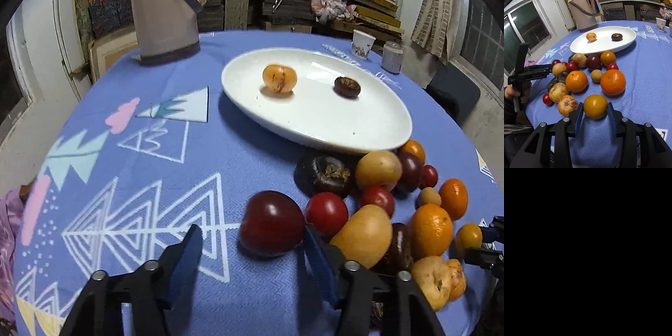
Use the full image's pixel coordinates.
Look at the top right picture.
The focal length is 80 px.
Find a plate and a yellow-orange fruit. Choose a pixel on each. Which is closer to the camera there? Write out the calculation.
Plate: at (603, 44), depth ≈ 26.5 cm
Yellow-orange fruit: at (595, 108), depth ≈ 10.3 cm
Compare the depths: 10.3 < 26.5
Answer: yellow-orange fruit
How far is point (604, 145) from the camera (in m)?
0.095
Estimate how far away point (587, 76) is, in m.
0.197
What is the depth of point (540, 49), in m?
1.020
